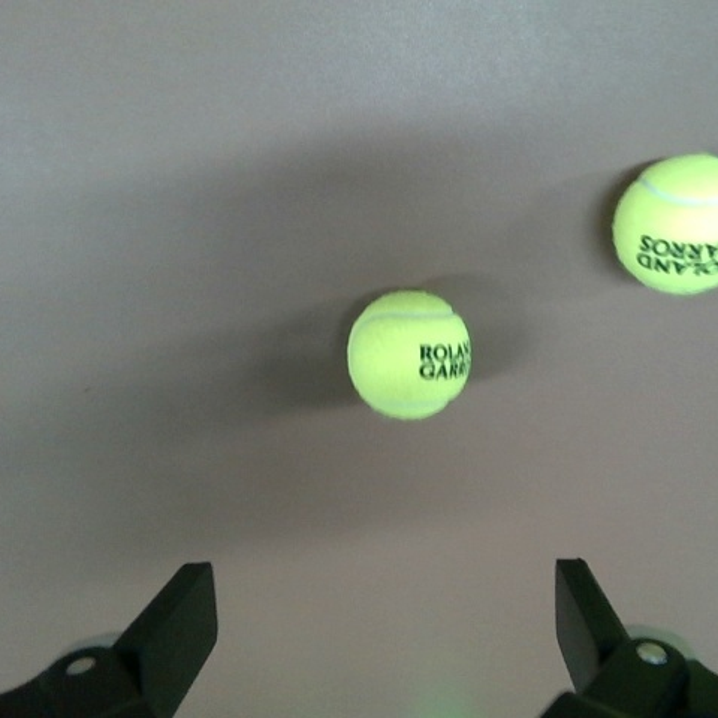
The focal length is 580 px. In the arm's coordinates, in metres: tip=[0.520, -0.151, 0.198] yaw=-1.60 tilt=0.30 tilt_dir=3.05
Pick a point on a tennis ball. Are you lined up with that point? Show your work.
Tennis ball: at (687, 223)
Going straight down, the gripper lands at: (403, 368)
Error right in the image: about 0.131 m
Error up in the image: about 0.070 m
Image right, in the arm's axes = (cos(yaw), sin(yaw)) = (cos(-1.60), sin(-1.60)) = (-0.029, -1.000)
Image up, in the arm's axes = (-sin(yaw), cos(yaw)) = (1.000, -0.029)
Move = error right * image right + error up * image up = 0.131 * (-0.029, -1.000) + 0.070 * (1.000, -0.029) = (0.066, -0.133) m
Goal = tip + move = (0.520, -0.151) + (0.066, -0.133) = (0.586, -0.284) m
Distance to move = sqrt(0.066^2 + (-0.133)^2) = 0.148 m
Lined up (within 0.02 m)? 0.148 >= 0.02, so no
